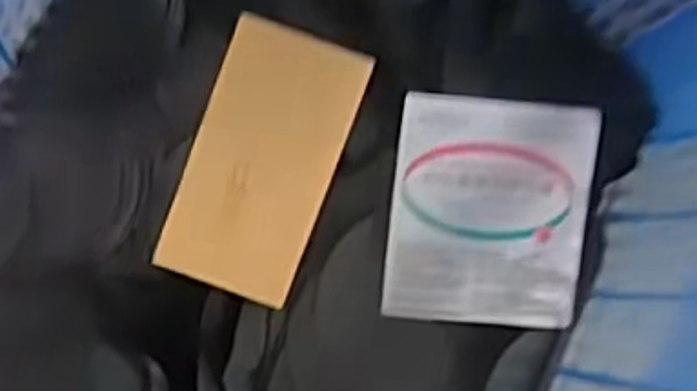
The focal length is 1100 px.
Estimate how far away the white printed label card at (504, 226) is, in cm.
79.3
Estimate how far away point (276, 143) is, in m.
0.783
